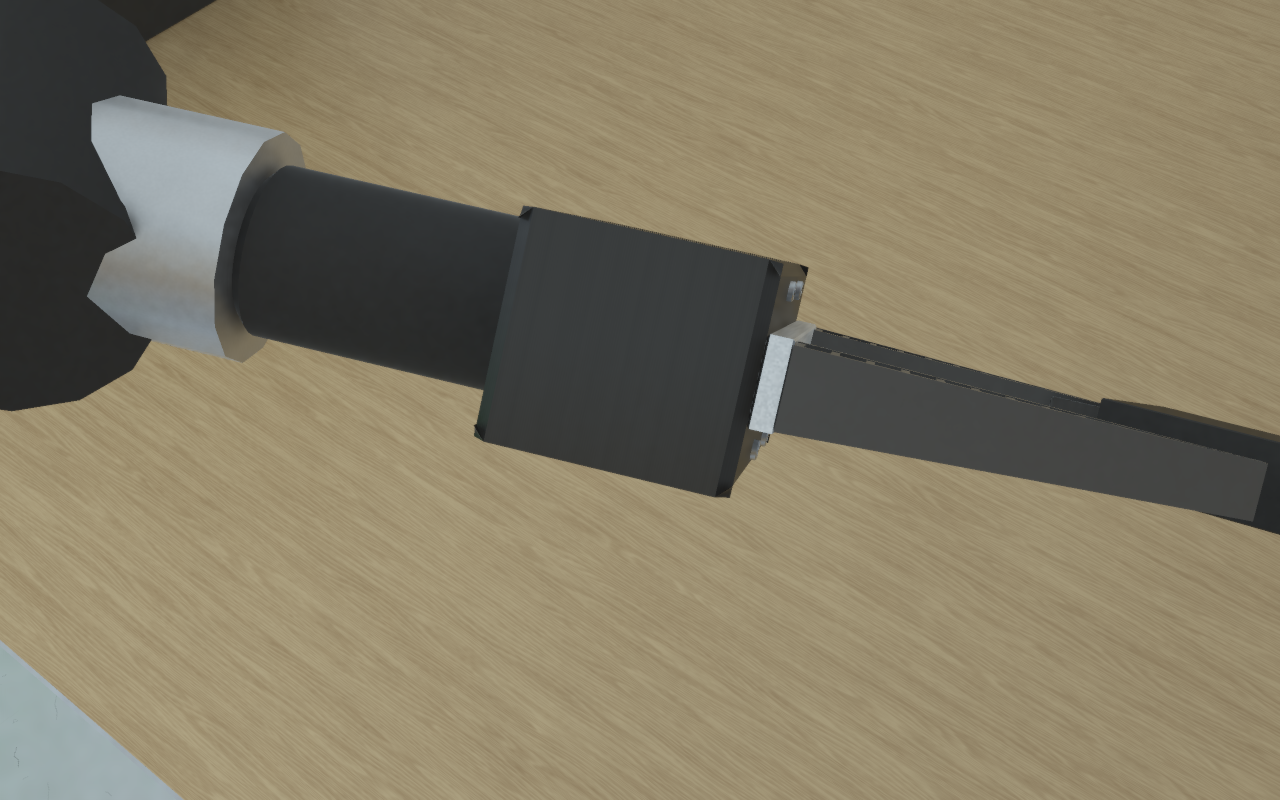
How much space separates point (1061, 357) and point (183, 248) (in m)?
1.657

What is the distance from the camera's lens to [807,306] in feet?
6.712

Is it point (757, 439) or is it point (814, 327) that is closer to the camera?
point (757, 439)

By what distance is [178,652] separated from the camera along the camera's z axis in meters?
1.737

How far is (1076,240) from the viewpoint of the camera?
6.900 ft

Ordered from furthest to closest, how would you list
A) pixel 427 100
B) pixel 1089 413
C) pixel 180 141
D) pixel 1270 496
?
1. pixel 427 100
2. pixel 1089 413
3. pixel 180 141
4. pixel 1270 496

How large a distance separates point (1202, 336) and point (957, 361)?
0.283 meters

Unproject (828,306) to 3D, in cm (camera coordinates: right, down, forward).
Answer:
(22.3, -11.0, 204.4)

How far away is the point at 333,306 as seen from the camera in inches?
16.58

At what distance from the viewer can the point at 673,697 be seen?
1.669 meters

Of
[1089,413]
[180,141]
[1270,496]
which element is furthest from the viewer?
[1089,413]

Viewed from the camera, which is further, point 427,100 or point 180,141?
point 427,100

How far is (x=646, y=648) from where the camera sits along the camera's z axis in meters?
1.711

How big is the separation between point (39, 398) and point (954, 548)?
4.669ft

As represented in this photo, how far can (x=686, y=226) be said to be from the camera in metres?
2.159

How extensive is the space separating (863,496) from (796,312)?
1.378m

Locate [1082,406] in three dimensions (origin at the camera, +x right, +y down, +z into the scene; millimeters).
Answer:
(117, 2, 457)

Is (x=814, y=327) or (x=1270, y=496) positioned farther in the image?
(x=814, y=327)

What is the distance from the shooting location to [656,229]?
2158 millimetres

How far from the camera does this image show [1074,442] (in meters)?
0.367

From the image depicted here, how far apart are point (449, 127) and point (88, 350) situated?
192.5cm

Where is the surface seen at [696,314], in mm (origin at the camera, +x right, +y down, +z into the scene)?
(12, -18, 365)

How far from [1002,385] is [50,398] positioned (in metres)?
0.250
